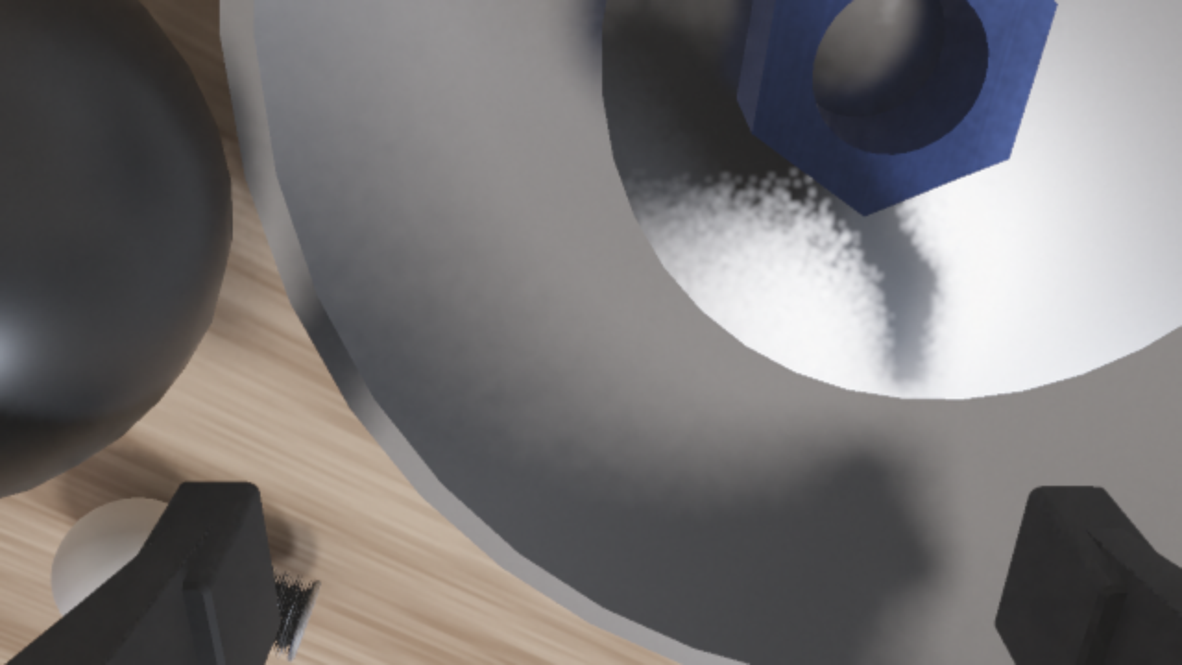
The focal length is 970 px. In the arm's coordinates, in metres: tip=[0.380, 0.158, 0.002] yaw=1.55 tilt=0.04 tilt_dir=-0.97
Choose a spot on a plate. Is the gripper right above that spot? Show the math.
Plate: at (726, 307)
Spot straight below the gripper: (638, 443)
Offset right in the image ≈ 0.010 m
Offset up in the image ≈ 0.014 m
Image right, in the arm's axes = (cos(yaw), sin(yaw)) = (cos(1.55), sin(1.55)) = (0.021, 1.000)
Image up, in the arm's axes = (-sin(yaw), cos(yaw)) = (-1.000, 0.021)
Move = offset right × image right + offset up × image up = 0.010 × (0.021, 1.000) + 0.014 × (-1.000, 0.021) = (-0.014, 0.010) m
Goal = tip + move = (0.380, 0.158) + (-0.014, 0.010) = (0.366, 0.168) m
Length of the move = √((-0.014)² + 0.010²) = 0.017 m
Lined up (within 0.02 m)? 0.017 < 0.02, so yes
